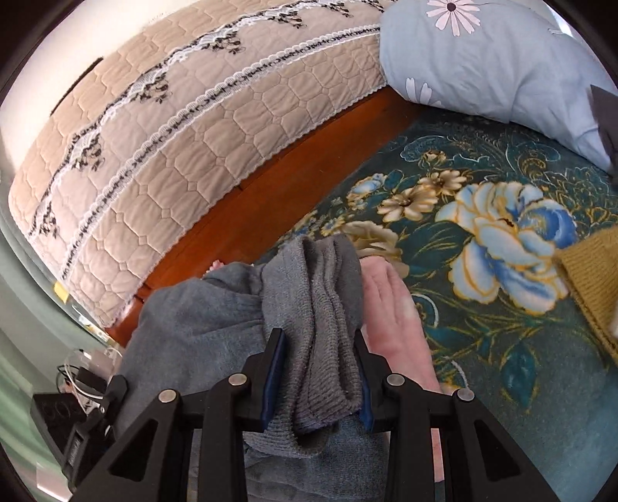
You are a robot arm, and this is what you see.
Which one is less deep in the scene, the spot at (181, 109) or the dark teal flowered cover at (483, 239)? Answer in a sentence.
Between the spot at (181, 109) and the dark teal flowered cover at (483, 239), the one more in the foreground is the dark teal flowered cover at (483, 239).
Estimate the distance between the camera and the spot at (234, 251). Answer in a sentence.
The depth at the spot at (234, 251) is 0.438 m.
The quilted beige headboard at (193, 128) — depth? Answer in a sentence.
Seen from the camera, the quilted beige headboard at (193, 128) lies at a depth of 0.306 m.
